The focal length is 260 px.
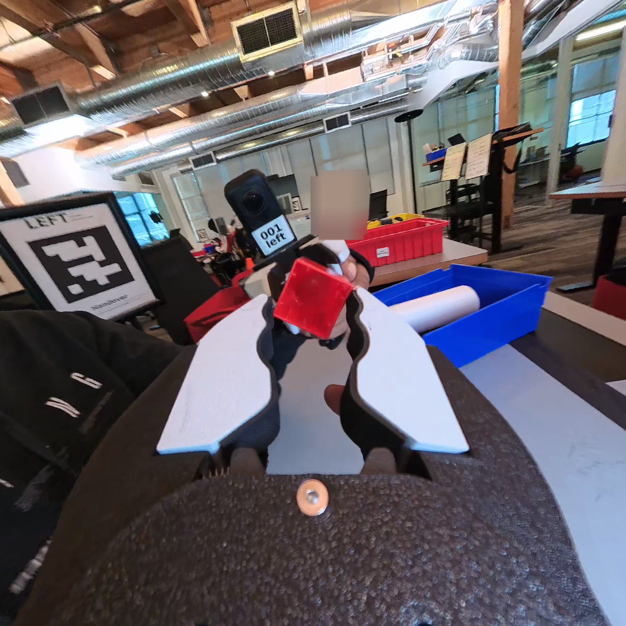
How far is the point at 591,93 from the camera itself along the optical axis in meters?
4.076

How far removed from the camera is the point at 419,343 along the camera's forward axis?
9.3 centimetres

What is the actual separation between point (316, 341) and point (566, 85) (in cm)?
616.0

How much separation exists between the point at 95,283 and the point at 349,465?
71.7 centimetres

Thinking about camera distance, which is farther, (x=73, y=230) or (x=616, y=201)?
(x=616, y=201)

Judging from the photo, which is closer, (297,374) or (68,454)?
(68,454)

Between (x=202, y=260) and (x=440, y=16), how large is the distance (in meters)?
4.528

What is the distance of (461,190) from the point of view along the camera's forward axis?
3.538 m

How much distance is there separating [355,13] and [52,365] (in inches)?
159.54

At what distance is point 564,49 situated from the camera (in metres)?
3.894

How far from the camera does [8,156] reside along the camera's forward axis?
11.894 feet

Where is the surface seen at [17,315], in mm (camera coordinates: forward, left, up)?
(334, 376, -3)

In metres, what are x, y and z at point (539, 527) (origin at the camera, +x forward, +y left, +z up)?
(0.049, -0.042, -0.040)

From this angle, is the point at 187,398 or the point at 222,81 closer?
the point at 187,398

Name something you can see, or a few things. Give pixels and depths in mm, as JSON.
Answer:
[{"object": "smooth blue plastic bin", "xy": [481, 315], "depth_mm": 409}]

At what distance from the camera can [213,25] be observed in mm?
3226

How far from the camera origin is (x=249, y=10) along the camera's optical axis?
320.1 cm

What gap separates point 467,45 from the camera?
3983 millimetres
